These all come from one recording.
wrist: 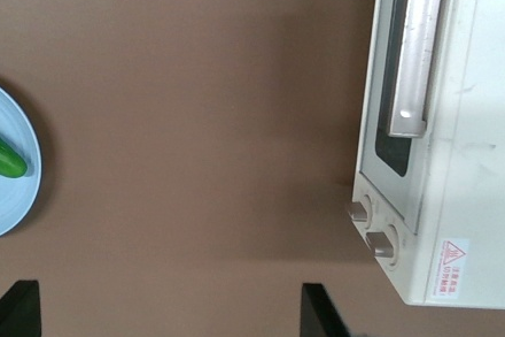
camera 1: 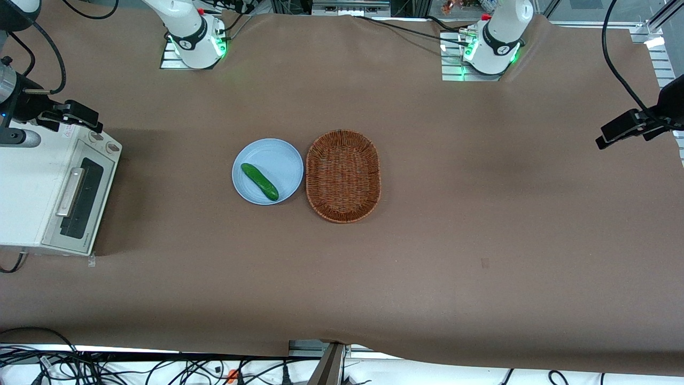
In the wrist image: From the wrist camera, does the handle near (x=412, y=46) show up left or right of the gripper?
right
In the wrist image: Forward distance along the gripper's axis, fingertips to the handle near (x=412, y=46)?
19.7 centimeters
